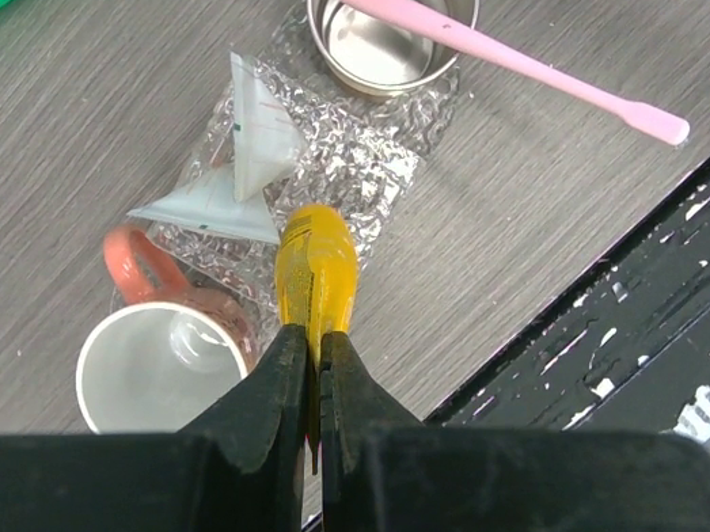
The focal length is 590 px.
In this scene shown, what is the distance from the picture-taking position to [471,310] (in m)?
0.375

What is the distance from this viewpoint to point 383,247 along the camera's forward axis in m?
0.368

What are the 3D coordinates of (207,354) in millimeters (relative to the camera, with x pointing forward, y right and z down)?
(366, -94, 56)

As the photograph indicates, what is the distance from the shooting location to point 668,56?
35.6 cm

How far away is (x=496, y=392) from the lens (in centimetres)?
38.3

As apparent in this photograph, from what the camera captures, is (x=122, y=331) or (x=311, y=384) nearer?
(x=311, y=384)

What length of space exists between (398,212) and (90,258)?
7.73 inches

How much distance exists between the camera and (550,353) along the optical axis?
1.247 feet

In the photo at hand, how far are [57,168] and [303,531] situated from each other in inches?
11.29

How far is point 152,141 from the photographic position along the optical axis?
1.158ft

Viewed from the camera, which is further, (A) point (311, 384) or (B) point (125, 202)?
(B) point (125, 202)

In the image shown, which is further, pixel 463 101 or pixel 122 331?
pixel 463 101

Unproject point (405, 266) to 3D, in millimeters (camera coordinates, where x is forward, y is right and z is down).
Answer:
(370, 31, 0)

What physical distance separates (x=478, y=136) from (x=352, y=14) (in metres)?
0.103

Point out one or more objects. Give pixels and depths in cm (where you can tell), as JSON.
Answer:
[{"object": "steel cup", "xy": [375, 50], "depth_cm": 34.2}, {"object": "copper cup", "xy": [152, 368], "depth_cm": 32.8}, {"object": "yellow-orange toothpaste", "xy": [315, 273], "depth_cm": 15.1}, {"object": "pink toothbrush", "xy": [505, 56], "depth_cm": 25.0}, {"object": "crinkly clear tray", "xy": [382, 163]}, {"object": "white toothpaste", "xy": [254, 129], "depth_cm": 21.4}]

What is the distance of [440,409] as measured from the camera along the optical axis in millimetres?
389

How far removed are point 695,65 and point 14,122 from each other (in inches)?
16.27

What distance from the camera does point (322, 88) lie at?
0.351 meters
